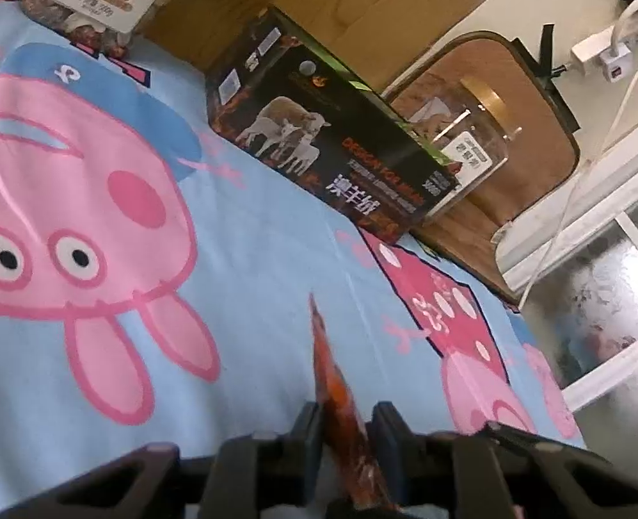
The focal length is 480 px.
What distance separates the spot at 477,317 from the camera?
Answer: The depth is 474 mm.
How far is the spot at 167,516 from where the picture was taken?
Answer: That's 74 mm.
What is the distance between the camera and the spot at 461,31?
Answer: Maybe 485 mm.
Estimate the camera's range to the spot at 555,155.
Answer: It's 661 mm away.
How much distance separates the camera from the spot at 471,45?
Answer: 490 mm or so.
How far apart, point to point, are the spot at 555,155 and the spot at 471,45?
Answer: Close to 269 mm.
